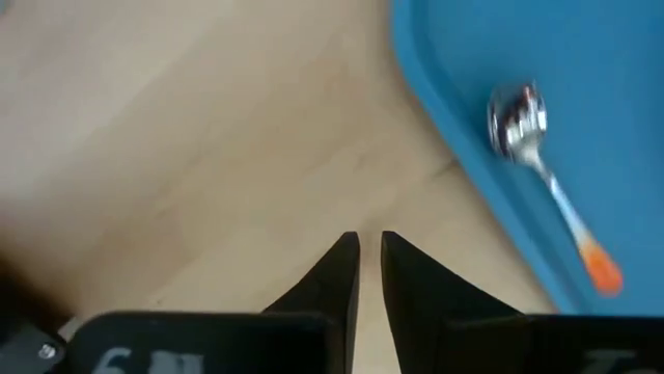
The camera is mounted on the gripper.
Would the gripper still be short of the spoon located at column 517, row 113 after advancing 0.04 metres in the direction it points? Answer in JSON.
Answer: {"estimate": true}
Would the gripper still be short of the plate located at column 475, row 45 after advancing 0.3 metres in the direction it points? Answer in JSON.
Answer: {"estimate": false}
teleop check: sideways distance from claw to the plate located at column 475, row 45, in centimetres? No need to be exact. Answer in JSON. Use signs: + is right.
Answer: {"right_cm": 7}
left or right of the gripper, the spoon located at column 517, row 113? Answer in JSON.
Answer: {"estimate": "right"}
